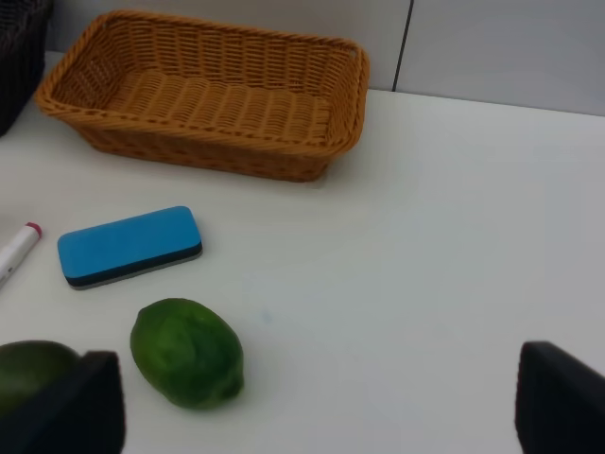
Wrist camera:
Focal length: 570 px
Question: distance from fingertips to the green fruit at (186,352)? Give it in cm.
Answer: around 25.2 centimeters

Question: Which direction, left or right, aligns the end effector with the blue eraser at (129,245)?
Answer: left

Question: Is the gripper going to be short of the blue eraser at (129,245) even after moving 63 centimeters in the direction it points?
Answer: no

